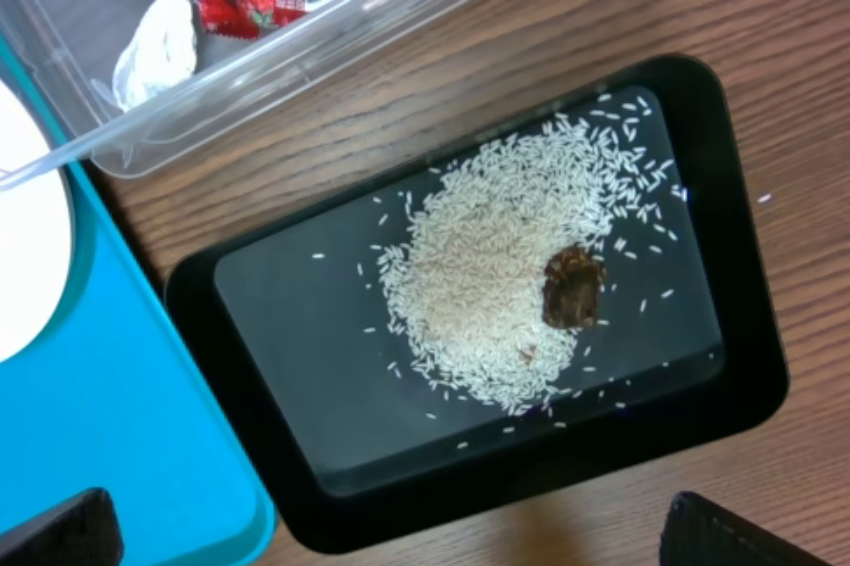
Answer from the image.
Q: Left or right of the claw is the black tray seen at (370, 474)?
A: left
Q: distance from camera to the black tray (meters)? Leave out the unit.
A: 0.351
